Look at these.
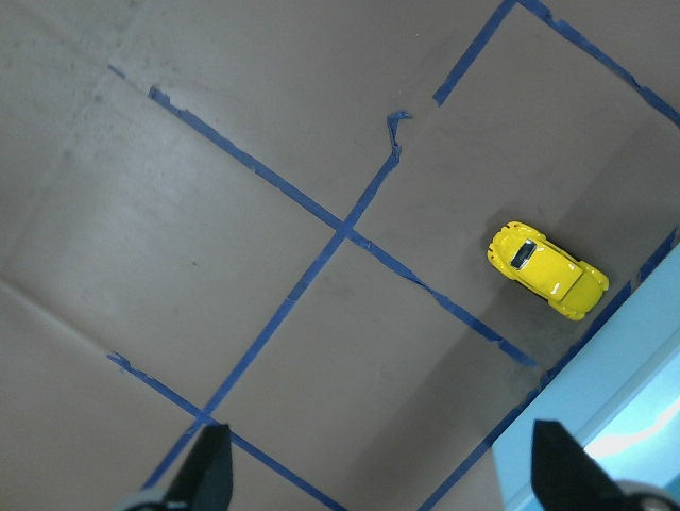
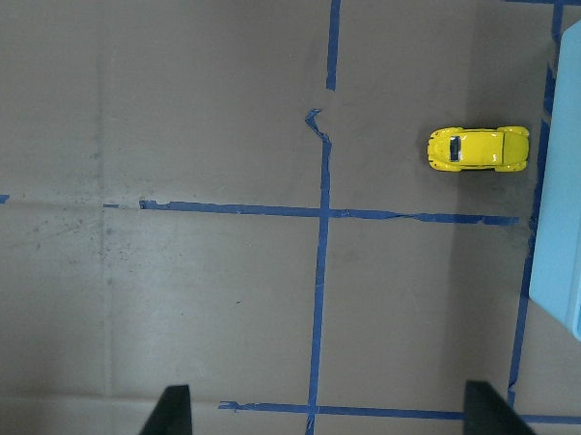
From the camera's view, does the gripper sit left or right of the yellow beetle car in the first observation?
Left
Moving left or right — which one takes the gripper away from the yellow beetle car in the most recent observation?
Left
